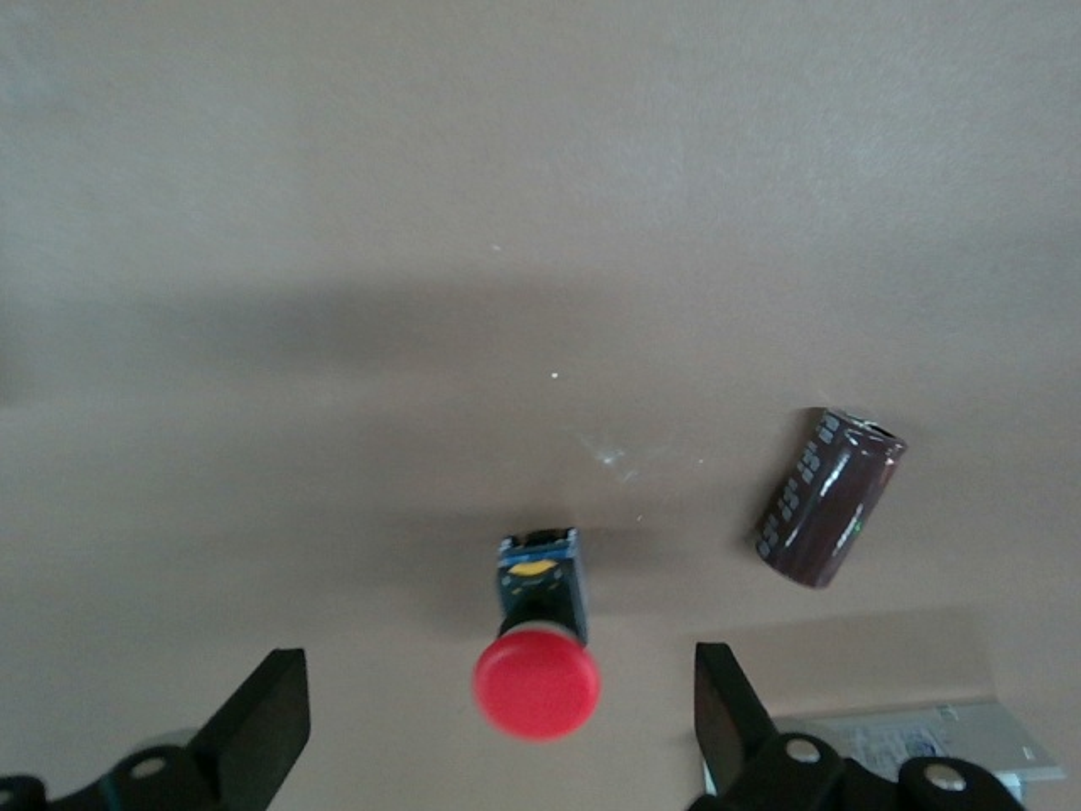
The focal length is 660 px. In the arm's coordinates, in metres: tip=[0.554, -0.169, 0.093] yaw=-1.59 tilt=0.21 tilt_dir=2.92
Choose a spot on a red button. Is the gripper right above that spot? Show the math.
Red button: at (534, 686)
Where the gripper would land: (529, 497)
Gap right in the picture ≈ 0.006 m
Gap up in the picture ≈ -0.027 m
Picture right, in the arm's axes = (cos(yaw), sin(yaw)) = (cos(-1.59), sin(-1.59)) = (-0.019, -1.000)
Picture up, in the arm's axes = (-sin(yaw), cos(yaw)) = (1.000, -0.019)
Move = gap right × picture right + gap up × picture up = 0.006 × (-0.019, -1.000) + (-0.027) × (1.000, -0.019) = (-0.027, -0.005) m
Goal = tip + move = (0.554, -0.169) + (-0.027, -0.005) = (0.527, -0.174) m
Distance to move = √((-0.027)² + (-0.005)²) = 0.027 m
Lined up (within 0.02 m)? 0.027 ≥ 0.02, so no
